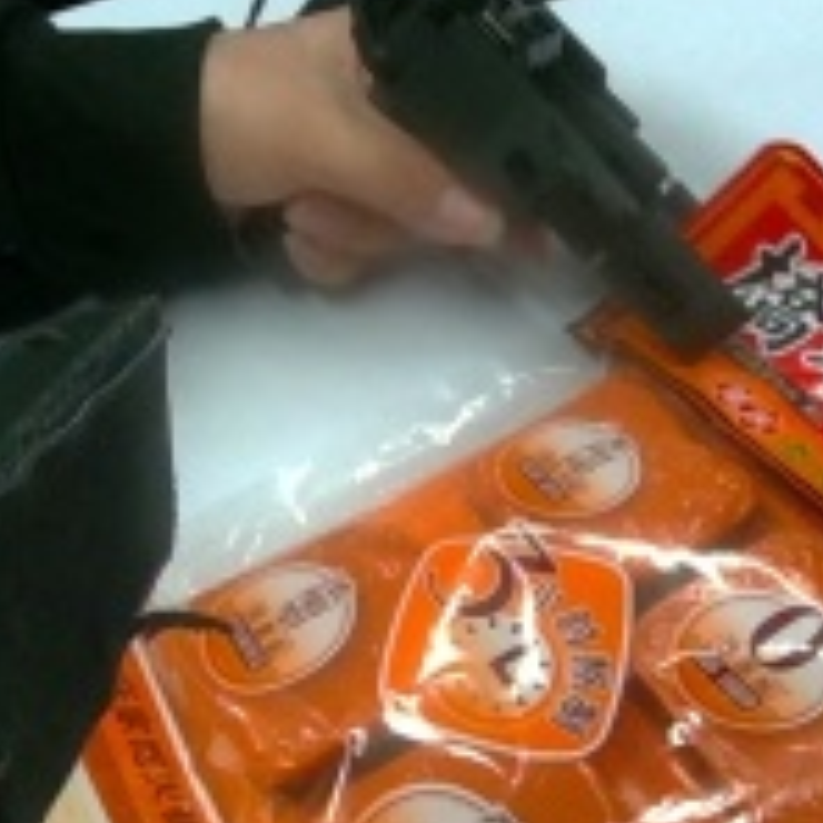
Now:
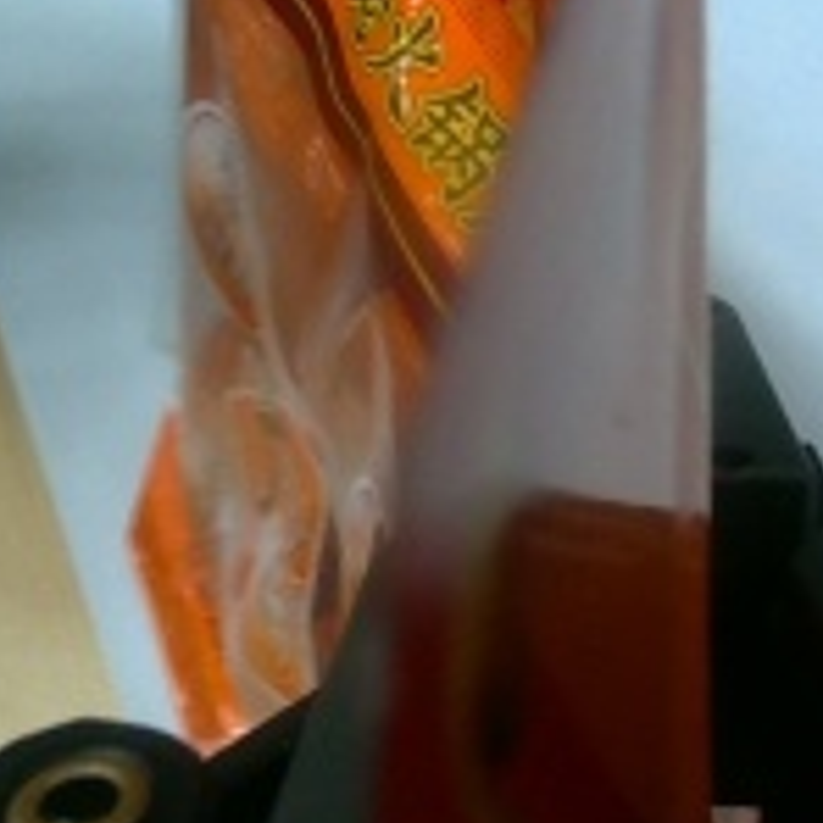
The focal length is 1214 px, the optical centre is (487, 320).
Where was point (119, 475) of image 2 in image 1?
hidden
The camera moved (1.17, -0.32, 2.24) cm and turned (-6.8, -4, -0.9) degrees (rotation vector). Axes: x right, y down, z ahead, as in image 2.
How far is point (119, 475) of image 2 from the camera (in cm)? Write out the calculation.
In image 1: hidden, so can't triangulate
Depth ≈ 30.4 cm
